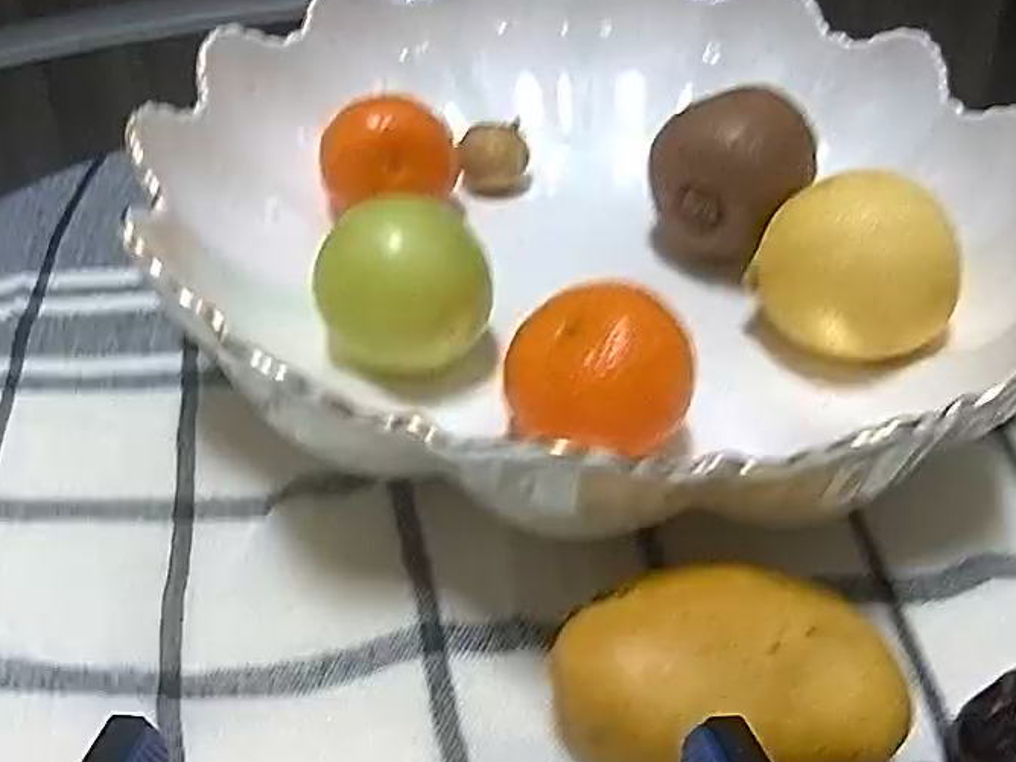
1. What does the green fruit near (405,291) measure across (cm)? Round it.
5 cm.
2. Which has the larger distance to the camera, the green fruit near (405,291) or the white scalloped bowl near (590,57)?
The white scalloped bowl.
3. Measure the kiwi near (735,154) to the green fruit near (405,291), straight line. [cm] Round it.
11 cm.
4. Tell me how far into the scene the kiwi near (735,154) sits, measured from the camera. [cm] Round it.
25 cm.
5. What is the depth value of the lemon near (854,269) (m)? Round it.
0.23 m.
